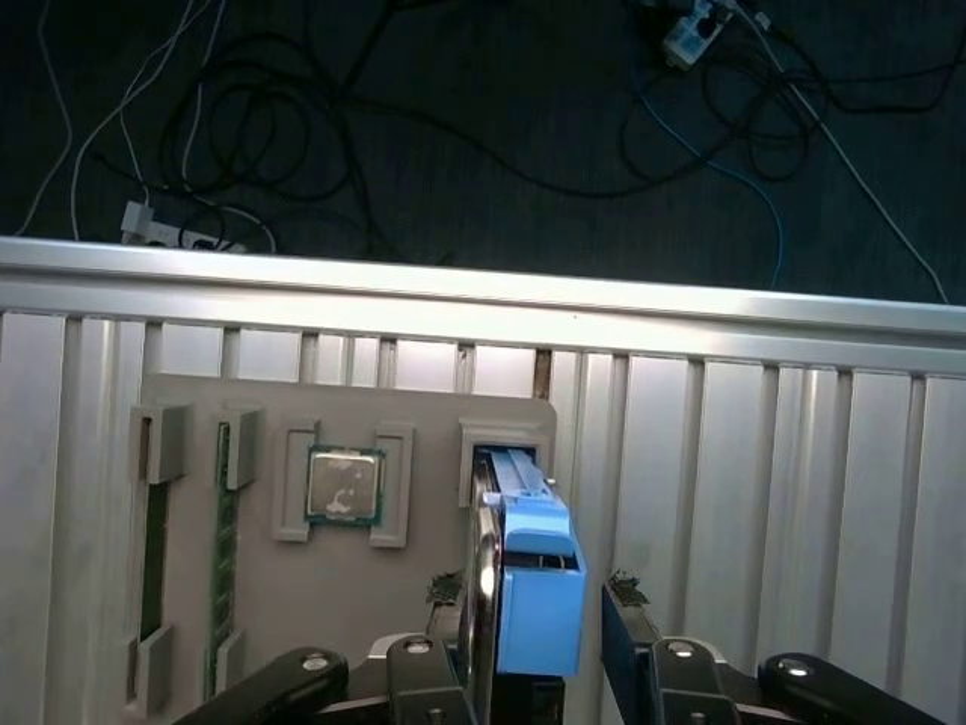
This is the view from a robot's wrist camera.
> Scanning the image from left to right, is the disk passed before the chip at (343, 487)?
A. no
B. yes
A. no
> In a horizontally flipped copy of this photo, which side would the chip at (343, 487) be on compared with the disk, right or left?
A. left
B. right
B. right
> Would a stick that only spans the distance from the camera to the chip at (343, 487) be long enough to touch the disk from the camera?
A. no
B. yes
B. yes
